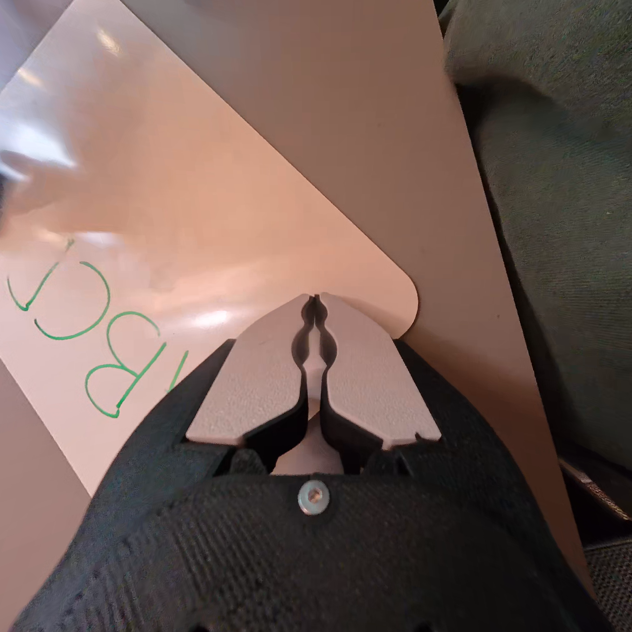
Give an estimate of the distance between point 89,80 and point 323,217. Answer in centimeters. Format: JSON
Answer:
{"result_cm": 19.6}
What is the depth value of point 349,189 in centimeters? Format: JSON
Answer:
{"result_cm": 15.0}
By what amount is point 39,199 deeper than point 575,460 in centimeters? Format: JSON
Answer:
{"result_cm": 5.4}
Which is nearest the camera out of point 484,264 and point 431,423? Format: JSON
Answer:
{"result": "point 431,423"}
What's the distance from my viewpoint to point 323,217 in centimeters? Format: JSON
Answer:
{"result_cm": 15.1}
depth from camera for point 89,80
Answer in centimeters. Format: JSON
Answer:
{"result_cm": 18.4}
